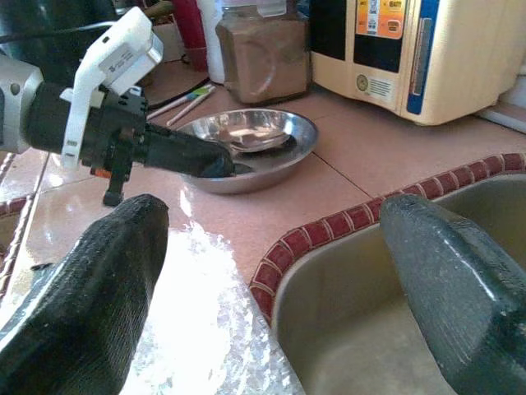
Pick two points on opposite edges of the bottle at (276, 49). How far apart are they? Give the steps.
True size ≈ 12.2 cm
Opposite edges: (223, 53), (306, 47)
Size in the image = √((306 − 223)² + (53 − 47)²) = 83 px
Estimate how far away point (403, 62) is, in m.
0.328
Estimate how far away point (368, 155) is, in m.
0.338
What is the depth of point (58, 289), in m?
0.057
